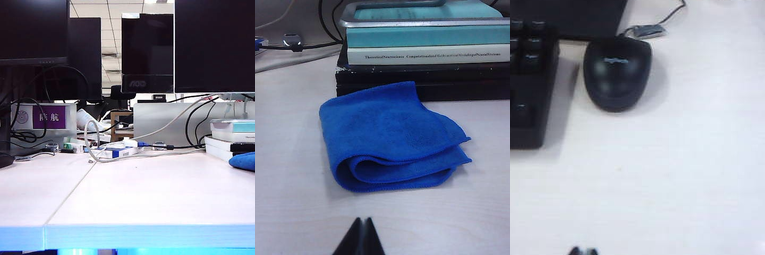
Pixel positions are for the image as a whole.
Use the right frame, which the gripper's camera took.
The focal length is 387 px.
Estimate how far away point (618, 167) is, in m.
0.280
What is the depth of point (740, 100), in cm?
35.3
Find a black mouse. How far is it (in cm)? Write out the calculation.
Pixel: (618, 69)
Edges: (583, 73), (650, 73)
Size in the image = 650 - 583 = 67 px
Real size ≈ 5.8 cm
Depth = focal length × real size / size in the image = 387 × 5.8 / 67 = 33.5 cm
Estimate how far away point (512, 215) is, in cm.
24.4
